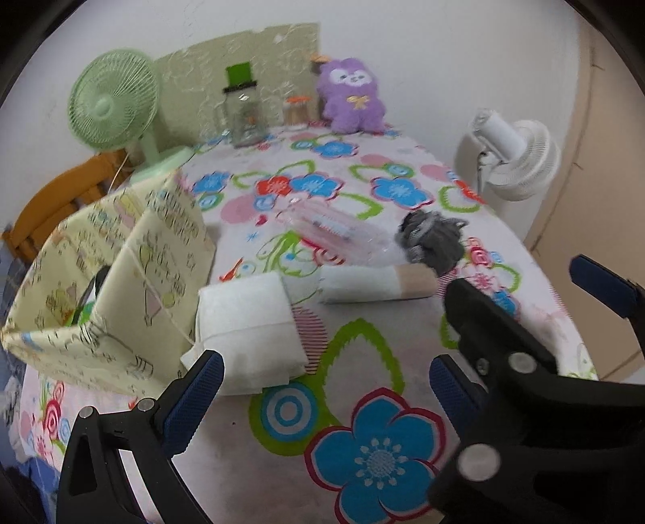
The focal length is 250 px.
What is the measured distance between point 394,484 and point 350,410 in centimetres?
5.9

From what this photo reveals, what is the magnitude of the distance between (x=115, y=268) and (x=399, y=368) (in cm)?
18.2

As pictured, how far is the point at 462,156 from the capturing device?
67.9cm

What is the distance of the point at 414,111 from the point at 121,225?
0.731 meters

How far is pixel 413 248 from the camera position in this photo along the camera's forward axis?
20.6 cm

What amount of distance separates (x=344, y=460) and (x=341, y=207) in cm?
24.7

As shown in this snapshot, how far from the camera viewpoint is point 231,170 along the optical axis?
1.211ft

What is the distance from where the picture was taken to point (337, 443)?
128mm

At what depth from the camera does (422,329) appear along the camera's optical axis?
17.4cm

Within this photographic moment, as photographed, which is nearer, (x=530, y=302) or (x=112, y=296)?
(x=112, y=296)

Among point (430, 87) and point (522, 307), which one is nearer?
point (522, 307)

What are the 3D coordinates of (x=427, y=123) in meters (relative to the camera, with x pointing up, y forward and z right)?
(0.470, 0.584, 0.304)

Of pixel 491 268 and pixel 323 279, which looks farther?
pixel 491 268

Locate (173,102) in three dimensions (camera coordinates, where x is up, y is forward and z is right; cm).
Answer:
(45.5, 41.4, -38.3)

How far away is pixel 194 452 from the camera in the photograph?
0.120 meters

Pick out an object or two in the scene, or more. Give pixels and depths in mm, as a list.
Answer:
- grey drawstring pouch (433, 237): 192 mm
- purple plush (350, 100): 412 mm
- white folded cloth (250, 326): 159 mm
- yellow fabric box (112, 274): 90 mm

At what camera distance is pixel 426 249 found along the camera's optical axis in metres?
0.198

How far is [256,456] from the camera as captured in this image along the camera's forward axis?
0.122 m
